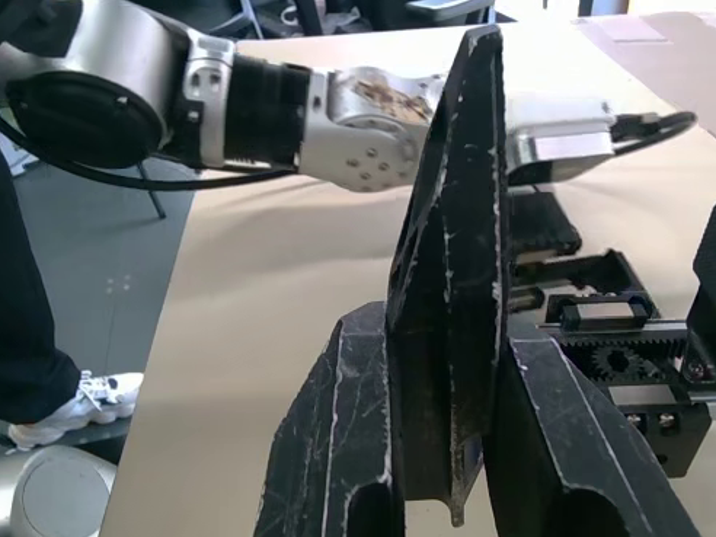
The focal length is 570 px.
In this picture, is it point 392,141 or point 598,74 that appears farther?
point 598,74

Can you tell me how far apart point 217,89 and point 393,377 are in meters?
0.251

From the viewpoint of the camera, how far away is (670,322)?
179 mm

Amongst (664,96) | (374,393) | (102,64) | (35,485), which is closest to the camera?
(374,393)

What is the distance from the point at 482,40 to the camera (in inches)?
3.11

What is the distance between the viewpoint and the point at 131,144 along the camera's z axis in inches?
10.97

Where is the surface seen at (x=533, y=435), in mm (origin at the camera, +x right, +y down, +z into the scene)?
(20, 19, 63)

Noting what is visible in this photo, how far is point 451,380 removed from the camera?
74mm

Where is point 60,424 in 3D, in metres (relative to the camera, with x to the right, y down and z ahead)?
(-0.524, 0.275, 1.044)

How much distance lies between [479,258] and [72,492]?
1.188ft

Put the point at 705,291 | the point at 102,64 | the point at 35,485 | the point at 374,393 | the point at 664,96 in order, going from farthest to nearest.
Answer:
the point at 664,96, the point at 35,485, the point at 102,64, the point at 705,291, the point at 374,393

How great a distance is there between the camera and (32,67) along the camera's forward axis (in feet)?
0.838

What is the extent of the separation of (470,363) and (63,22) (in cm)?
26.8

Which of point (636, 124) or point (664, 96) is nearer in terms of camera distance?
point (636, 124)

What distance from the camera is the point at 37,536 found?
0.328 m

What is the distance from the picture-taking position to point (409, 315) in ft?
0.245

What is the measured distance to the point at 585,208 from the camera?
0.353m

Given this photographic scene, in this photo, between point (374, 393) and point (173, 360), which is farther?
point (173, 360)

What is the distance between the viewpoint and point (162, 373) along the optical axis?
29.0cm

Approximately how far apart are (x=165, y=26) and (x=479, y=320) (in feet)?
0.899

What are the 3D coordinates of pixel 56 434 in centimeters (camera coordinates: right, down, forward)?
(-53.4, 29.5, 104.9)

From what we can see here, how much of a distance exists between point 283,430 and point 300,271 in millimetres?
273

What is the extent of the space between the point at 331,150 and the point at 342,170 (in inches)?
0.55
